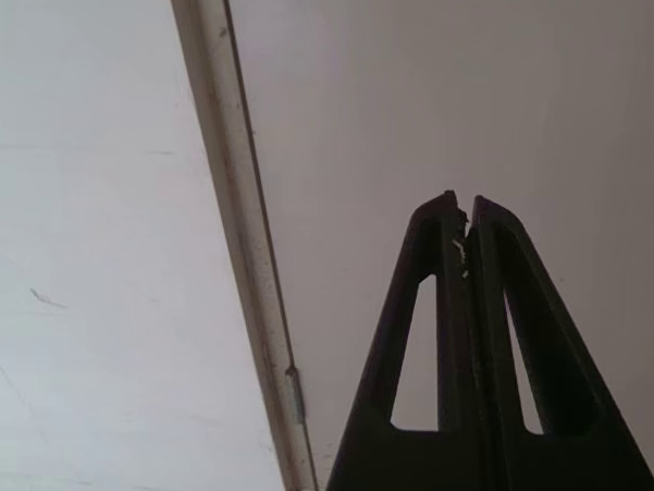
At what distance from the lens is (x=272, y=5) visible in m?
0.574

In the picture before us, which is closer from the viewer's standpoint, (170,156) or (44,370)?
(170,156)

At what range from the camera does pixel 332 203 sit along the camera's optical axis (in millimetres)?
695

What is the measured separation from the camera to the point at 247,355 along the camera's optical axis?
824 millimetres

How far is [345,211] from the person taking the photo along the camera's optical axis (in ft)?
2.291

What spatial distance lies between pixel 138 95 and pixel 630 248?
47.0 centimetres

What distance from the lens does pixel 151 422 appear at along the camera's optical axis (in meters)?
0.953

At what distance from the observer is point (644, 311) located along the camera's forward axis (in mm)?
706

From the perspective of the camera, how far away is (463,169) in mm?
637

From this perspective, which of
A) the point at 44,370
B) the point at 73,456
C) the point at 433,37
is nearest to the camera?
the point at 433,37

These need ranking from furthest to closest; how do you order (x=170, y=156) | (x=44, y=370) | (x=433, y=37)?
1. (x=44, y=370)
2. (x=170, y=156)
3. (x=433, y=37)

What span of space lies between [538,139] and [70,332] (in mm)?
572

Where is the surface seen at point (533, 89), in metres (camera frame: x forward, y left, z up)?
(0.573, -0.172, 0.129)

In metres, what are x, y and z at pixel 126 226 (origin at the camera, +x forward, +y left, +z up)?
(0.723, 0.193, 0.018)

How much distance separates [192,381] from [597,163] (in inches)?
21.08

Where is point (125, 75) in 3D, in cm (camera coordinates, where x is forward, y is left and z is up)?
(60.9, 16.4, 14.1)

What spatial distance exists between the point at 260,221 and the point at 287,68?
0.178 m

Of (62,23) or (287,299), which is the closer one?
(62,23)

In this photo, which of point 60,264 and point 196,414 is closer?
point 60,264

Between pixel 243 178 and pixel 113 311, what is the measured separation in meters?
0.239

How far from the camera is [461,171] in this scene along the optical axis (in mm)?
639

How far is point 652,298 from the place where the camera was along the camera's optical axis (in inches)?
27.30

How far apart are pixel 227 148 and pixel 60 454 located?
0.610 meters
